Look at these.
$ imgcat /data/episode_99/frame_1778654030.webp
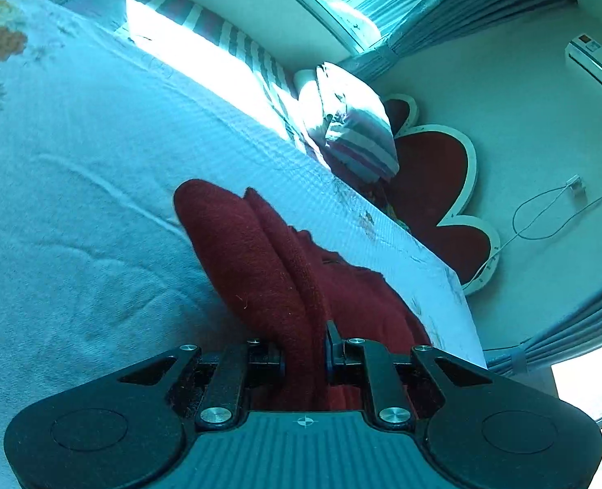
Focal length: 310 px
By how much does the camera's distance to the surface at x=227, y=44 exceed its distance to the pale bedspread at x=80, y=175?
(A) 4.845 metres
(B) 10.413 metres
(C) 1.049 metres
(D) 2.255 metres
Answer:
C
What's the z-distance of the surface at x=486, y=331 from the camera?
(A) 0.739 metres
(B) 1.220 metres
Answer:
B
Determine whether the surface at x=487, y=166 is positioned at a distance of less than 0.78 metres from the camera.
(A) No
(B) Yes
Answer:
A
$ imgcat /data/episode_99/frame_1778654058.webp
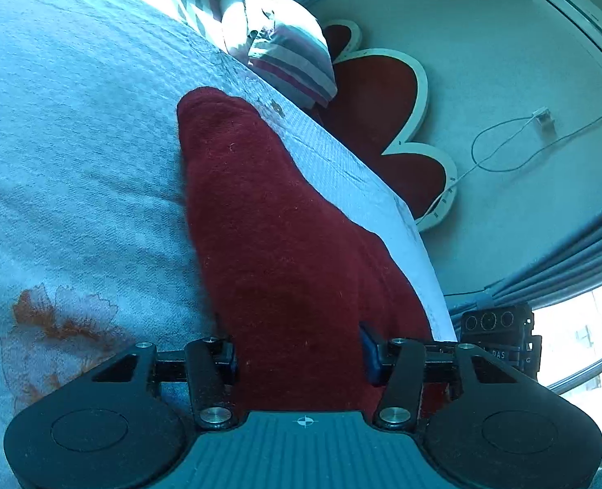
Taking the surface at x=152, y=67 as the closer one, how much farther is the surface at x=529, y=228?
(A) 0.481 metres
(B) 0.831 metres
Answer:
B
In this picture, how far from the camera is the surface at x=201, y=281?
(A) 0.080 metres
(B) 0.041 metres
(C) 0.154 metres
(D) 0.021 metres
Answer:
C
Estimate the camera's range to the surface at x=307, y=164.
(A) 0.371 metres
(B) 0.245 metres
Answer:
A
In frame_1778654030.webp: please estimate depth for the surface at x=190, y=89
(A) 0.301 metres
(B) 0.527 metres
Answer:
A
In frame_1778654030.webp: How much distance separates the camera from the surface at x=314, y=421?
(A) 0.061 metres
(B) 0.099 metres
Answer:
A
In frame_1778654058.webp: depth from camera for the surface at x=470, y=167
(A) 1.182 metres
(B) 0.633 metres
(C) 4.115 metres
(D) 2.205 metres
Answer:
A
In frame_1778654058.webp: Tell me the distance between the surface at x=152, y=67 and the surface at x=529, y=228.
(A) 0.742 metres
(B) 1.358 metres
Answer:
B
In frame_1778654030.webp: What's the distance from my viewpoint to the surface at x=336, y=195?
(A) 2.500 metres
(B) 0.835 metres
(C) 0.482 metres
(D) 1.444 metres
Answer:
C
